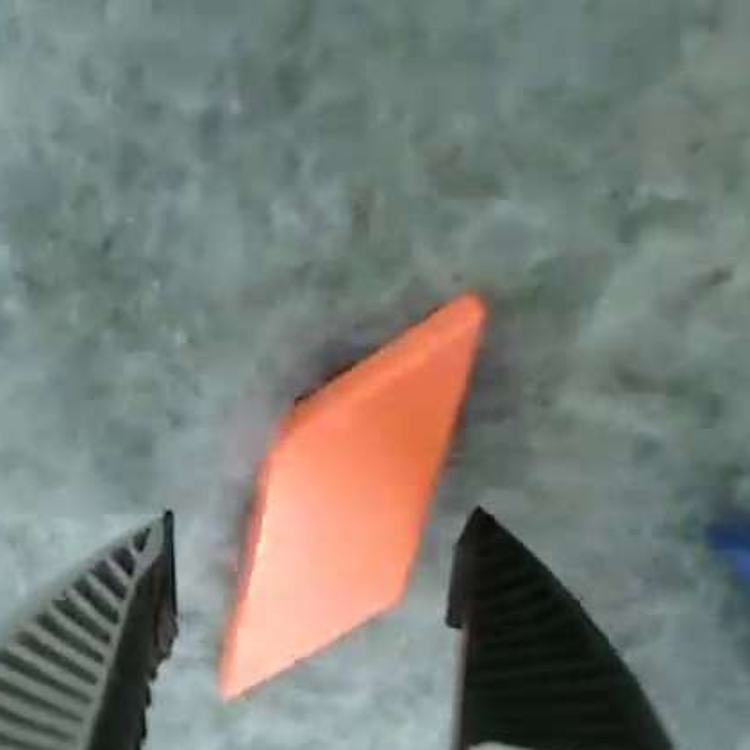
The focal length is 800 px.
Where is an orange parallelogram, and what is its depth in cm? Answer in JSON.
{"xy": [356, 481], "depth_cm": 11.3}
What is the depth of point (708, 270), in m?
0.113
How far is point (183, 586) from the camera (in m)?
0.132
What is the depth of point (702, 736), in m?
0.147
